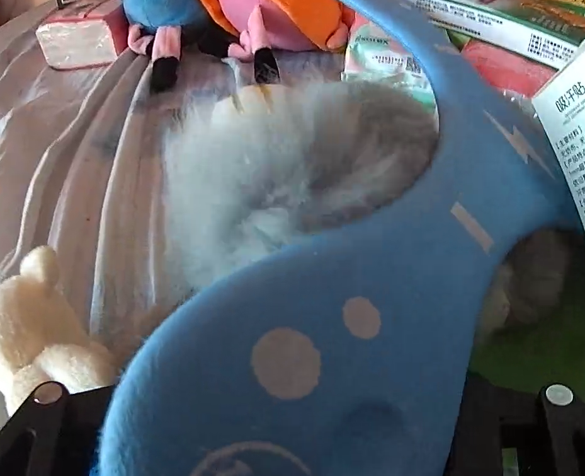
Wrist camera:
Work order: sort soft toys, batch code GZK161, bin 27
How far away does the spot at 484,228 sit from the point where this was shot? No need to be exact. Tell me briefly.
About 9 centimetres from the camera.

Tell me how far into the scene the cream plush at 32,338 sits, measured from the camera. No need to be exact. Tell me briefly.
It's roughly 10 centimetres from the lens.

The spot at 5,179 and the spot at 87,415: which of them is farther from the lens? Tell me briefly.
My answer is the spot at 5,179.

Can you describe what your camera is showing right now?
A large blue object with pale spots fills the foreground, with a fluffy grey item behind it and soft toys and small boxes around it on a creased sheet.

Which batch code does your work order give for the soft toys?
Batch code GZK161

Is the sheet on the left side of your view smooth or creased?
The sheet is creased, with long folds running along it.

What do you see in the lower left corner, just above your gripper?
It is a cream-coloured plush toy.

